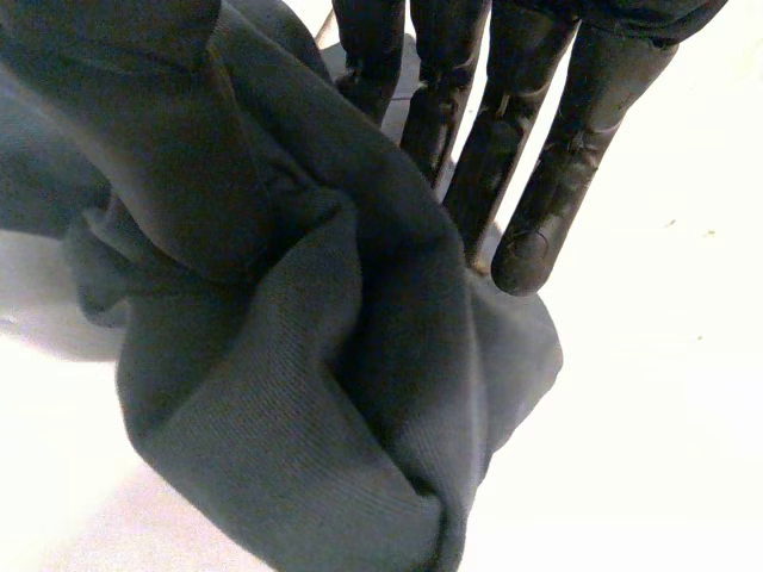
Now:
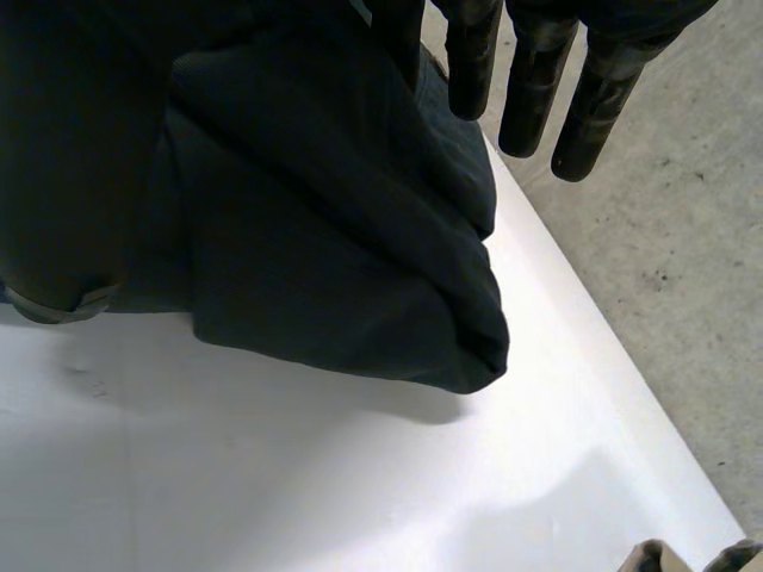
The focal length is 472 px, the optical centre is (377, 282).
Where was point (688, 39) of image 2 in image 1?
[662, 97]
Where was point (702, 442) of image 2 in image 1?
out of view
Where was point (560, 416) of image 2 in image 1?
out of view
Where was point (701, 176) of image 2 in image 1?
[711, 233]
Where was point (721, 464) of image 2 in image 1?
out of view
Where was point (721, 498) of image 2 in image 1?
out of view
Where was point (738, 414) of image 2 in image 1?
out of view
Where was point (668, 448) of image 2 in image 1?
out of view
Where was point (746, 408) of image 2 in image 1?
out of view
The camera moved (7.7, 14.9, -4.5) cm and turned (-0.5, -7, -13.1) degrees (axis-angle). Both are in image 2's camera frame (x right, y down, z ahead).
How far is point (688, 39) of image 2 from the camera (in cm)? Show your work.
Same point in image 1: (662, 97)
Lens distortion: small
Without the rotation = (662, 97) rotated by (0.5, 7, 13.1) degrees = (788, 158)
Shift in y = 158 - 39 = 119 px
Pixels from centre = 158 - 282 = -124 px
Depth = (focal length * move down - pixels from centre * move ahead) / shift = (472 * 14.9 - (-124) * (-4.5)) / 119 = (7032.8 - 558) / 119 = 6474.8 / 119 = 54.4 cm
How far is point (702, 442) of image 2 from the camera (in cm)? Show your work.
Same point in image 1: out of view, so can't triangulate
Estimated depth ~ 47.5 cm
